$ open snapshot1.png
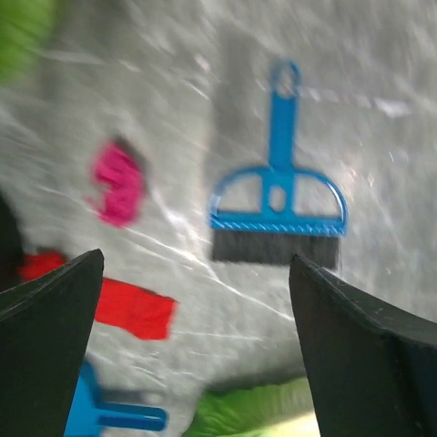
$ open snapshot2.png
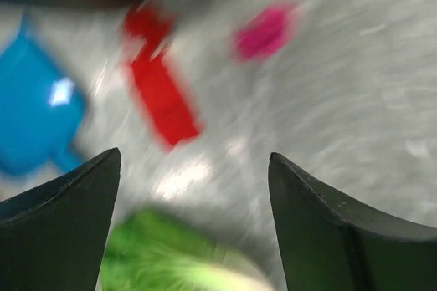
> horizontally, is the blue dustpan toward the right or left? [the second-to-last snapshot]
left
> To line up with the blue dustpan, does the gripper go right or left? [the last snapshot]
left
